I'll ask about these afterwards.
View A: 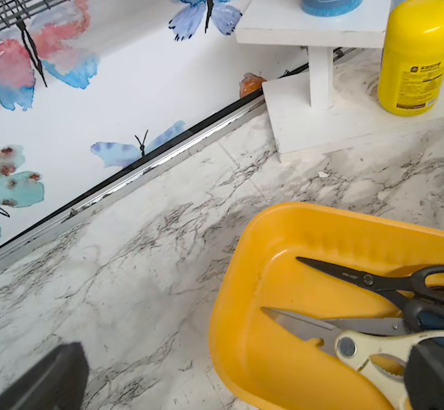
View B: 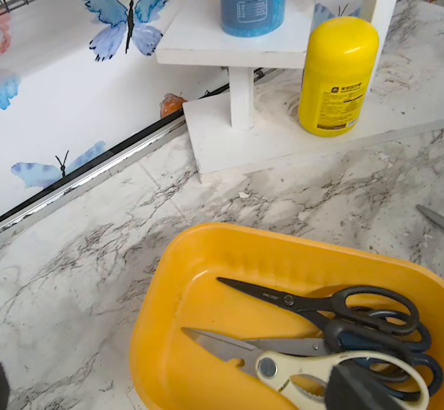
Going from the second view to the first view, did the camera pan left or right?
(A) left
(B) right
A
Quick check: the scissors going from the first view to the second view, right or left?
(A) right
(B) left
B
